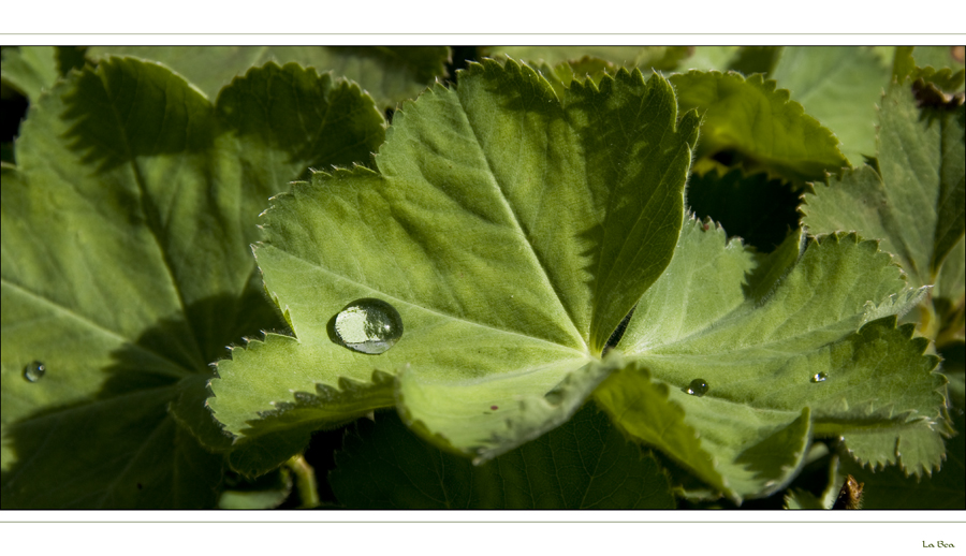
**How far does the camera sit from the spot at <516, 158>? I need it in centimetres.**
approx. 9.5 centimetres

**How far does the camera sit from the large green leaf located at <467, 262>? I need it in centimetres.**
approx. 9.5 centimetres

**How far does the camera sit from the reflective water bead located at <368, 325>? I need it in centimetres.**
approx. 9.2 centimetres

**How far does the camera sit from the spot at <765, 99>? I need it in centimetres.**
approx. 11.2 centimetres

**How far does the camera sit from the spot at <42, 361>? I need it in centimetres.**
approx. 12.4 centimetres

**How far does the camera sit from the spot at <547, 344>? I need it in centimetres.**
approx. 9.5 centimetres

**The reflective water bead located at <368, 325> and the large green leaf located at <467, 262>: distance? I need it in centimetres.**
approx. 1.2 centimetres

